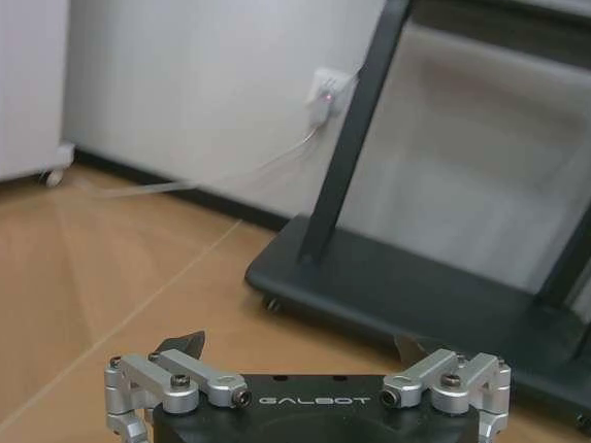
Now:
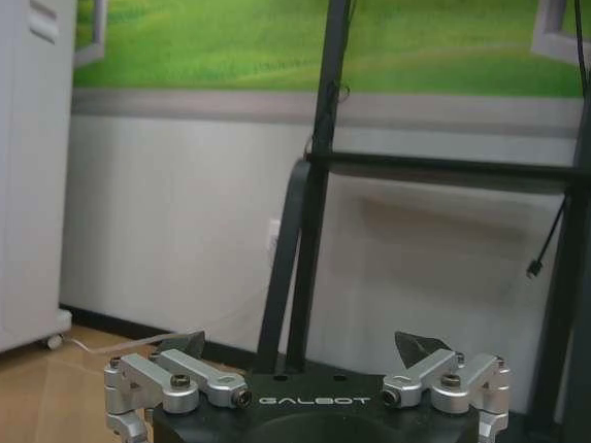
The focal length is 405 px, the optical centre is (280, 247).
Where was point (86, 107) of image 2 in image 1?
out of view
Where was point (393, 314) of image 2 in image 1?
[430, 190]
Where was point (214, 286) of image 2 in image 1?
[239, 138]
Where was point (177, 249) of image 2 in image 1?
[200, 89]
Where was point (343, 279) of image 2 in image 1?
[387, 147]
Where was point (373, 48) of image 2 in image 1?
out of view
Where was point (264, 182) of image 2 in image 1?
[318, 21]
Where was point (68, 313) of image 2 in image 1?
[70, 147]
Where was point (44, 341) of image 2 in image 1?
[43, 176]
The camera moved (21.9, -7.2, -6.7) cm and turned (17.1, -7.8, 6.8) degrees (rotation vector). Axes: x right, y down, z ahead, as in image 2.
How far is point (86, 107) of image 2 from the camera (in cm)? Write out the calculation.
Same point in image 1: out of view, so can't triangulate
Depth ≈ 127.4 cm
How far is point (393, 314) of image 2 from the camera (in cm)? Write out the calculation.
Same point in image 1: (430, 190)
Lens distortion: small
Without the rotation = (430, 190) rotated by (-17.1, 7.8, -6.8) degrees = (495, 290)
Shift in x = 495 - 393 = 102 px
Pixels from centre = 495 - 280 = 215 px
Depth = (focal length * move right - pixels from centre * move ahead) / shift = (405 * 21.9 - 215 * (-6.7)) / 102 = (8869.5 - (-1440.5)) / 102 = 10310 / 102 = 101.1 cm
